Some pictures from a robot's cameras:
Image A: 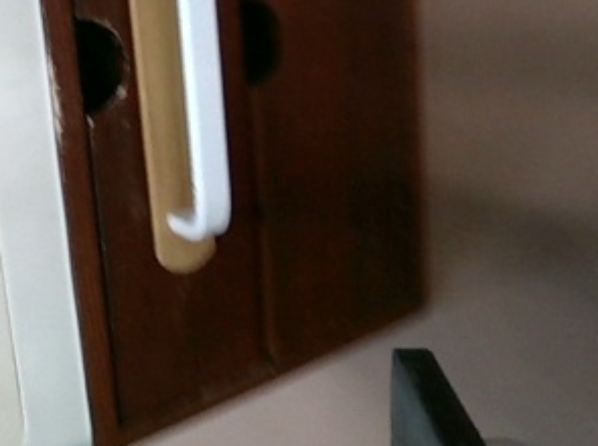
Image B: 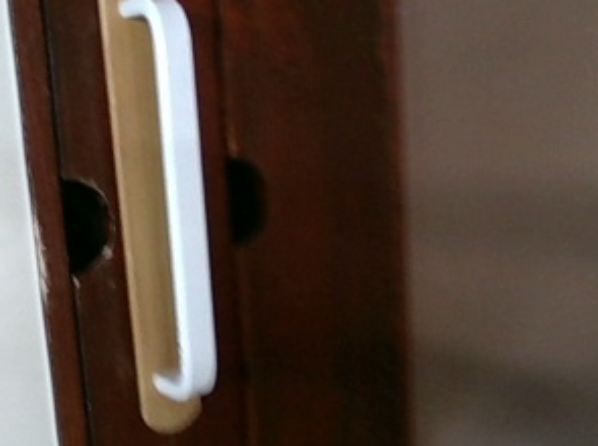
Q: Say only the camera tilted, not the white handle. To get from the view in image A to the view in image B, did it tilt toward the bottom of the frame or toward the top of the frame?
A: toward the top of the frame
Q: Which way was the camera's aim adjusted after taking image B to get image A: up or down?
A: down
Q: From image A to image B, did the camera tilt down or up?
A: up
